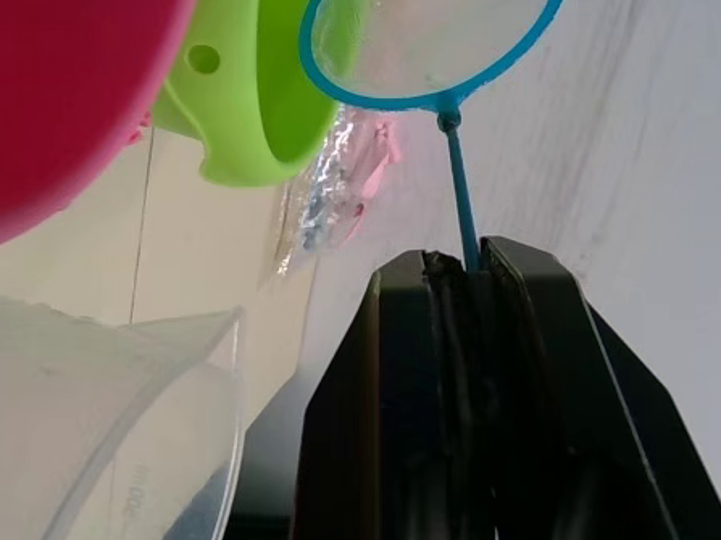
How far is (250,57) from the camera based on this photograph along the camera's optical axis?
17.1 centimetres

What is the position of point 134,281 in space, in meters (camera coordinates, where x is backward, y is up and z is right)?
(-0.341, -0.006, -0.120)

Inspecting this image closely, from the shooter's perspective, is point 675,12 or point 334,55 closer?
point 334,55

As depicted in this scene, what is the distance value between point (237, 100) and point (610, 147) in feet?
1.949

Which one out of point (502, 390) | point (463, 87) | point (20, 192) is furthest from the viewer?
point (463, 87)

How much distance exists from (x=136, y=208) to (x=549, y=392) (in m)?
0.295

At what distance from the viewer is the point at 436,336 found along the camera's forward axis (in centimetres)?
6.8

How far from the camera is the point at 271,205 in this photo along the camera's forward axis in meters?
0.506

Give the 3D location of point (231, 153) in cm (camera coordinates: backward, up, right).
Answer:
(-18.3, 3.3, -3.7)

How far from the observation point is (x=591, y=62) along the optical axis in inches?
25.88

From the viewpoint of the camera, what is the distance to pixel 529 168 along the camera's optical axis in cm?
69.6

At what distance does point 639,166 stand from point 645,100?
70 millimetres

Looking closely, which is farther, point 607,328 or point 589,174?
point 589,174

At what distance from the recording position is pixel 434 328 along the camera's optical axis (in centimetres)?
6.9

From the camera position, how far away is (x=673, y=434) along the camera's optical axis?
0.199 feet

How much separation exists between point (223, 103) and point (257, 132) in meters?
0.014

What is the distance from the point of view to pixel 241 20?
161 mm

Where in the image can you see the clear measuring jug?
(49,490)
